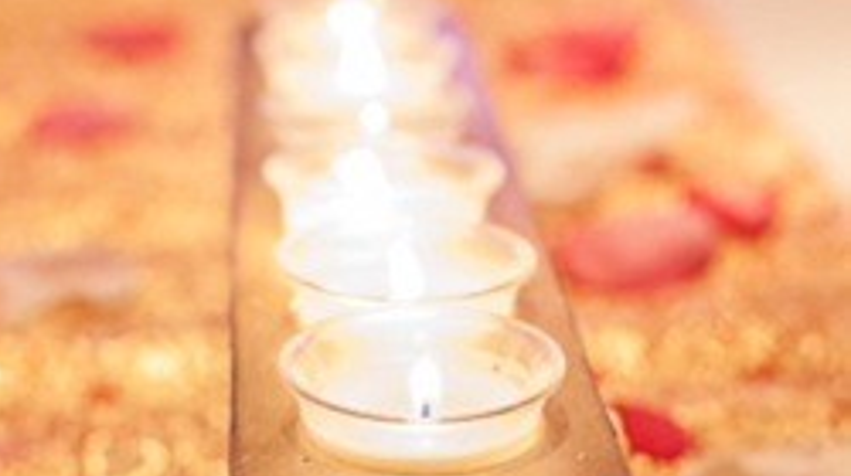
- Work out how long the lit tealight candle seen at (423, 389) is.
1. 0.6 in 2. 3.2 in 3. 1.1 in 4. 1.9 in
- 4
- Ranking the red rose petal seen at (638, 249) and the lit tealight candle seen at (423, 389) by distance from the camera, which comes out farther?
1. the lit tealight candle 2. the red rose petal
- 2
